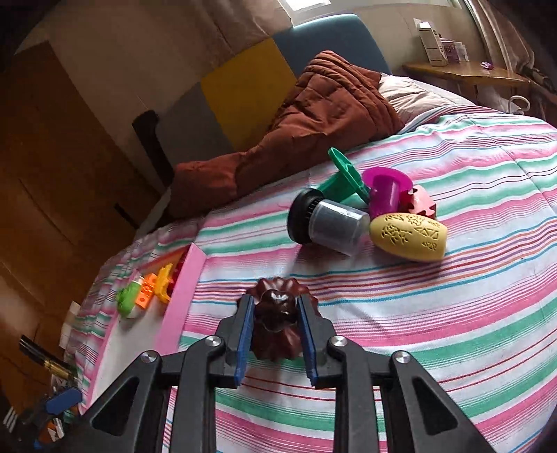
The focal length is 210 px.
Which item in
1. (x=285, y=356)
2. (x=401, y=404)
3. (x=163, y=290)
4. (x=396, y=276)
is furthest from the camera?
(x=163, y=290)

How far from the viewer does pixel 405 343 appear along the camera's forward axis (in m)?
0.117

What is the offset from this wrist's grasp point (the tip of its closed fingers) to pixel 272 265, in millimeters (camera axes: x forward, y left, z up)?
(105, 3, 12)

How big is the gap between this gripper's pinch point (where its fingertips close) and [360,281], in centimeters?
8.4

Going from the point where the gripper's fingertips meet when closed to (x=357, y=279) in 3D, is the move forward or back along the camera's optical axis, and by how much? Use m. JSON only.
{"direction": "forward", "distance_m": 0.044}

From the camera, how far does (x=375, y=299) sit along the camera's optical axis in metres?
0.153

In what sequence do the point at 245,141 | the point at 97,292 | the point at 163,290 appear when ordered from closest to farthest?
1. the point at 163,290
2. the point at 97,292
3. the point at 245,141

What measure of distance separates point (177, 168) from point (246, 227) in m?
0.207

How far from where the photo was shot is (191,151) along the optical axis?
918 mm

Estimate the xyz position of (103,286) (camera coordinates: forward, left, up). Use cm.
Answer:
(51.7, 54.8, -13.9)

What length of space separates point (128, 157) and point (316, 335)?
5.684ft

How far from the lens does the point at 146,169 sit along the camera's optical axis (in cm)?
131.1

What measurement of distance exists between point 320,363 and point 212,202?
0.366 metres

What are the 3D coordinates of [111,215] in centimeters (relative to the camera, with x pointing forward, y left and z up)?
(105.3, 101.9, 17.5)

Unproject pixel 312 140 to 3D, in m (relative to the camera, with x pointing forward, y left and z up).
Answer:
(0.309, -0.062, 0.164)

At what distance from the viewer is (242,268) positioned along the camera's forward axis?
253mm

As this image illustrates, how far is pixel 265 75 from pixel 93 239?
121.8 centimetres

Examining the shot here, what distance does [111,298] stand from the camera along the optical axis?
1.456 ft

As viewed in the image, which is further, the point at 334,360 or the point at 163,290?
the point at 163,290

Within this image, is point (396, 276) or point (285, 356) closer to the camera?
point (285, 356)

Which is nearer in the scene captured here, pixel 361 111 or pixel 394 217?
pixel 394 217

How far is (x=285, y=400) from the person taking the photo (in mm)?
128

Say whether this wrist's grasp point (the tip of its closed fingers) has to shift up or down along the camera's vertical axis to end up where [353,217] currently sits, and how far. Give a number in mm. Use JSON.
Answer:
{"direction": "up", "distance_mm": 58}

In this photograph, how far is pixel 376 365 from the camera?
64 mm

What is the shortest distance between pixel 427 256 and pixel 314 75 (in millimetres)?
466

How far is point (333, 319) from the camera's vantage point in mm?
160

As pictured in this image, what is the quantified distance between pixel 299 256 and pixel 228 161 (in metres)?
0.253
